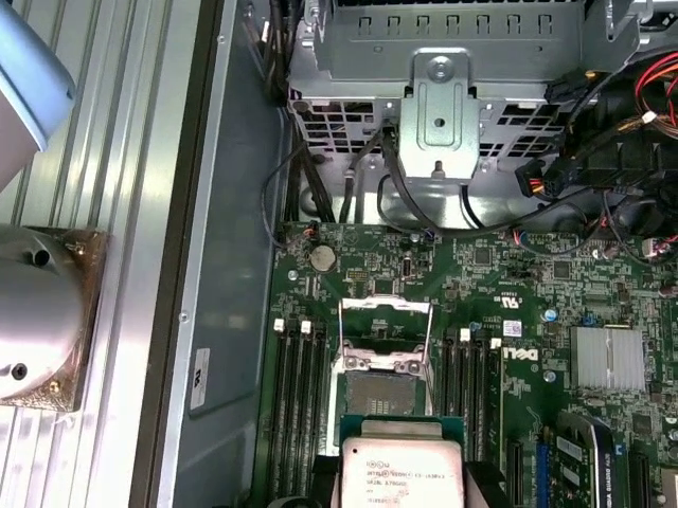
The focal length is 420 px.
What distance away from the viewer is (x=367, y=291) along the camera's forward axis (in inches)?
12.64

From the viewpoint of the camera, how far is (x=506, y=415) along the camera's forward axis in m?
0.303

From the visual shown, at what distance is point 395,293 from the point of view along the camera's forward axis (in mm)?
320

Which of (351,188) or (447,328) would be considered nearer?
(447,328)

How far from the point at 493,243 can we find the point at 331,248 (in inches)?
4.89

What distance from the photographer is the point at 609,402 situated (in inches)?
11.78

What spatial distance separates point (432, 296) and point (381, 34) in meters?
0.184

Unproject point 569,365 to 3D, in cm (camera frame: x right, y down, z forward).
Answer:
(16.9, 7.8, 30.5)

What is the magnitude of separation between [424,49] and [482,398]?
0.795 ft

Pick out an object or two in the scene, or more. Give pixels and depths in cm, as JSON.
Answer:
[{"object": "green motherboard", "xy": [498, 275], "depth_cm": 31.7}]

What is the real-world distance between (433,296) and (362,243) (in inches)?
2.65

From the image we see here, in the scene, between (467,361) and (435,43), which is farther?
(467,361)

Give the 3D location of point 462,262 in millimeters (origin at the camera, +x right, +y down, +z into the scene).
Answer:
(94, 2, 320)

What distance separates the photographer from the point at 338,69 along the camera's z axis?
25.9 cm

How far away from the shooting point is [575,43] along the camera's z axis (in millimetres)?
248

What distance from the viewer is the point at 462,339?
31.2cm

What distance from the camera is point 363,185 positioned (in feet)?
1.094
